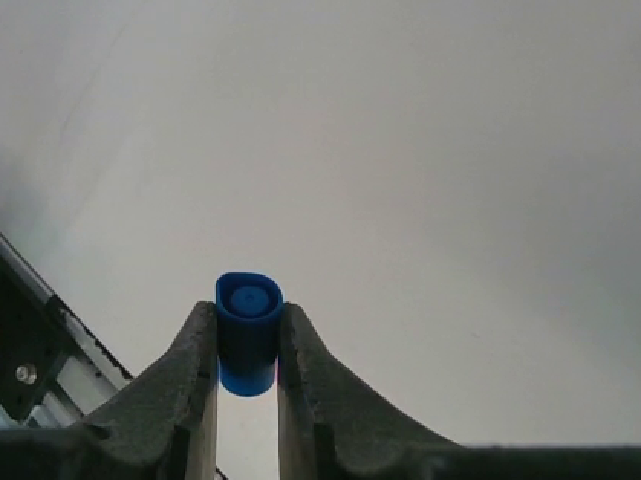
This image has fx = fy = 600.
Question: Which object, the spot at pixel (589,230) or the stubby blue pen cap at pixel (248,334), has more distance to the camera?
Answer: the spot at pixel (589,230)

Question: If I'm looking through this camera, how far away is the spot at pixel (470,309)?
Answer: 11.4 inches

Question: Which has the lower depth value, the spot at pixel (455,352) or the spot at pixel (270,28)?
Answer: the spot at pixel (455,352)

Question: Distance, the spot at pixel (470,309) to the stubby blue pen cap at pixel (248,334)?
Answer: 7.1 inches

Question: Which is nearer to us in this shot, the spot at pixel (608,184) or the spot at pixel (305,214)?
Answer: the spot at pixel (608,184)

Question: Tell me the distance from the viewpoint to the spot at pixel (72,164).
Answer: 16.4 inches

